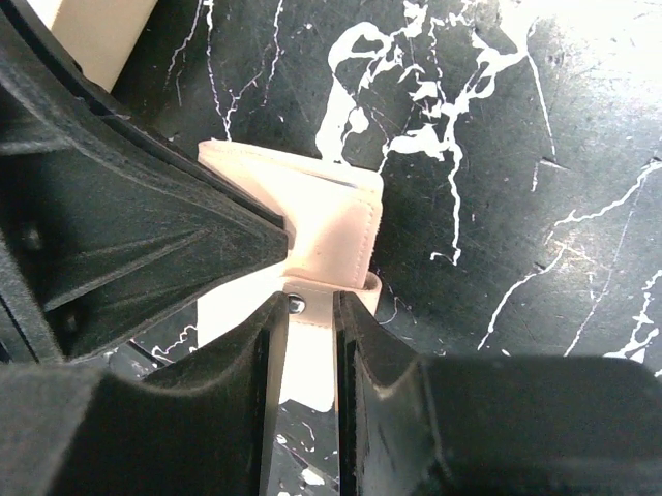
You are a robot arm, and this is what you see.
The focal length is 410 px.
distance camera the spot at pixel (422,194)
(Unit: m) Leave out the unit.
0.148

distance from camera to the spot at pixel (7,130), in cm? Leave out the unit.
7.8

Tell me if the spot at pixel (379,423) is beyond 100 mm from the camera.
no

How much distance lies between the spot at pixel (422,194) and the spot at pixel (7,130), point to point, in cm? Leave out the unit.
11.9

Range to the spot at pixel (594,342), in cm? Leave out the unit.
14.7

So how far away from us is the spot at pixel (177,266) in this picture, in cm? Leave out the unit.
12.7

